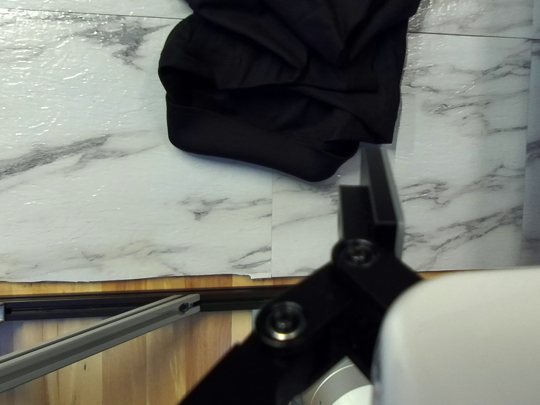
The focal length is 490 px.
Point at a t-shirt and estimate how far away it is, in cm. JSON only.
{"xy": [302, 25], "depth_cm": 49.6}
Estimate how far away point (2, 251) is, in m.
0.486
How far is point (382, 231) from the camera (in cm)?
10.8
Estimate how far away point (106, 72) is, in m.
0.493
